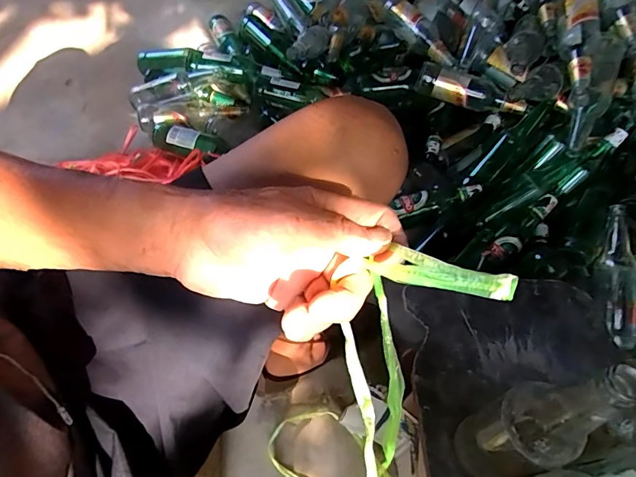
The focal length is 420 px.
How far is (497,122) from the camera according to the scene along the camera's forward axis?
980 mm

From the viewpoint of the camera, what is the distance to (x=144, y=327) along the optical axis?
1.071 feet

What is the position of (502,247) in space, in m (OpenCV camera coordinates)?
(0.364, 0.018, 0.827)

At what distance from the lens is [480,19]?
930 millimetres

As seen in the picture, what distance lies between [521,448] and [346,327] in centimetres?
22.7

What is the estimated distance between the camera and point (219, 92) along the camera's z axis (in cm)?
111.5

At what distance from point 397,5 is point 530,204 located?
0.585 meters

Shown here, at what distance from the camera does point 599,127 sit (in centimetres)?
102.2

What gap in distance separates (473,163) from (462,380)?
600 mm

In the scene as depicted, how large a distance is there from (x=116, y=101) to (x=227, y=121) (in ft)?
1.130

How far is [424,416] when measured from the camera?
52.1cm

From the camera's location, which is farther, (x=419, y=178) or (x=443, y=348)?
(x=419, y=178)

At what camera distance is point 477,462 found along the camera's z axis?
46.3 cm

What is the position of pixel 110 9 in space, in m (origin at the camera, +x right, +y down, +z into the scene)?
(-0.727, -0.803, 1.471)

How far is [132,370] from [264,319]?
117 millimetres

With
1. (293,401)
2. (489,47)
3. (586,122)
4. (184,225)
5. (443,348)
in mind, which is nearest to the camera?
(184,225)

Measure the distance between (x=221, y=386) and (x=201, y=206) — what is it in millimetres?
206

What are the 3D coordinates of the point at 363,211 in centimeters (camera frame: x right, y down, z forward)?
(2.9, -1.7, 26.6)

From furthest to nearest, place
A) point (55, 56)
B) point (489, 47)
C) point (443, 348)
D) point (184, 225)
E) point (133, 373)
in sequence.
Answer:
point (55, 56) → point (489, 47) → point (443, 348) → point (133, 373) → point (184, 225)

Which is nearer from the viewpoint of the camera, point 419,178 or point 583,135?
point 583,135

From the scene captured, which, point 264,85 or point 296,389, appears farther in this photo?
point 264,85

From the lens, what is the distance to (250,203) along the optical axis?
0.235 meters

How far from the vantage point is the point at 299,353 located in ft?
2.117
